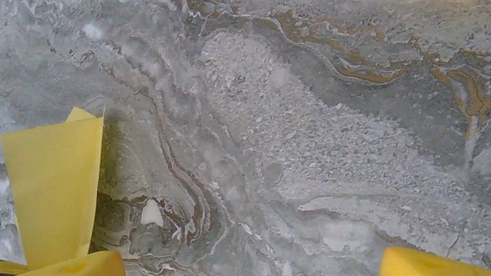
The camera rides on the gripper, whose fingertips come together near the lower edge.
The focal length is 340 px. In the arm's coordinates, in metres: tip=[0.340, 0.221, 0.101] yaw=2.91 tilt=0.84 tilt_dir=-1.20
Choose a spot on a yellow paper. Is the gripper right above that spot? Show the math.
Yellow paper: pixel (54, 186)
Going straight down, the gripper lands at: (344, 242)
Error right in the picture ≈ -0.202 m
Error up in the picture ≈ 0.038 m
Picture right, in the arm's axes = (cos(yaw), sin(yaw)) = (cos(2.91), sin(2.91)) = (-0.973, 0.230)
Picture up, in the arm's axes = (-sin(yaw), cos(yaw)) = (-0.230, -0.973)
Move = error right × picture right + error up × picture up = -0.202 × (-0.973, 0.230) + 0.038 × (-0.230, -0.973) = (0.188, -0.083) m
Target = tip + move = (0.340, 0.221) + (0.188, -0.083) = (0.528, 0.138) m
Distance to move = √(0.188² + (-0.083)²) = 0.206 m
Lined up (within 0.02 m)? 0.206 ≥ 0.02, so no
